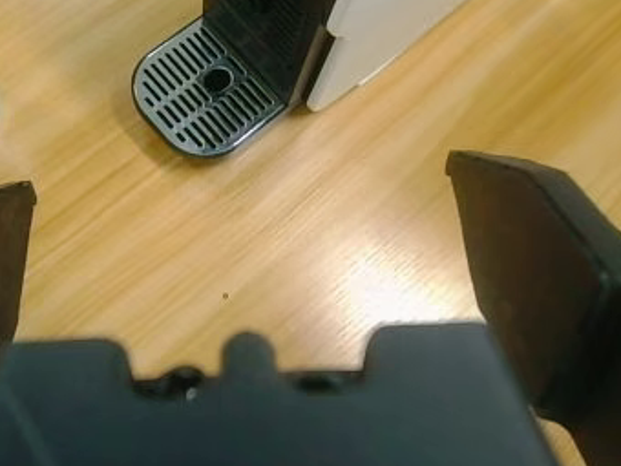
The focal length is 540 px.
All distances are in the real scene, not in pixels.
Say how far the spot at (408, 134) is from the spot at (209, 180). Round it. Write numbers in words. fourteen centimetres
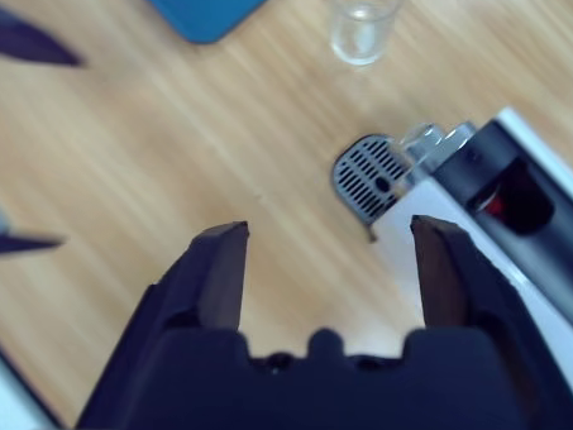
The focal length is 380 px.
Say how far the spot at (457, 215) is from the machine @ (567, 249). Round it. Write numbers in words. six centimetres
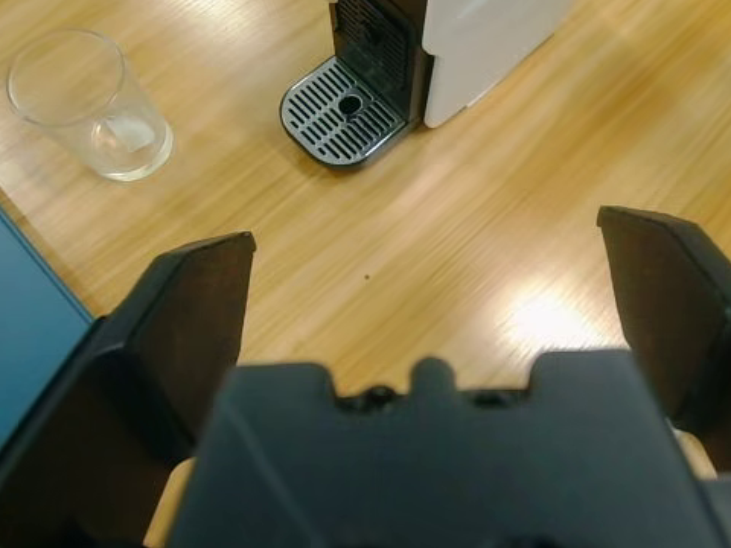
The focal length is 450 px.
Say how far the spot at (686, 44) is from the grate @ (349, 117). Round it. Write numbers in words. thirty-five centimetres
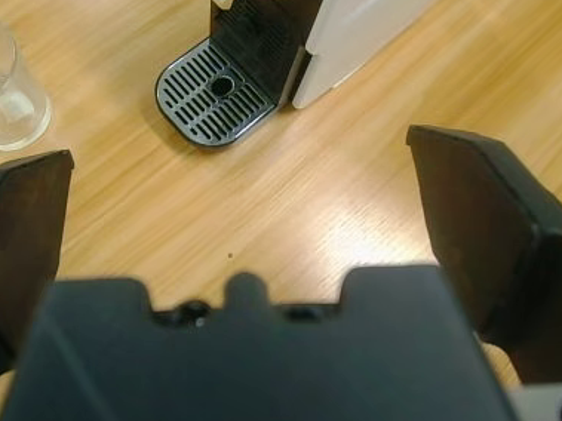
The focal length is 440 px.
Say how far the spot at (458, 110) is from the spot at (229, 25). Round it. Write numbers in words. twenty-three centimetres
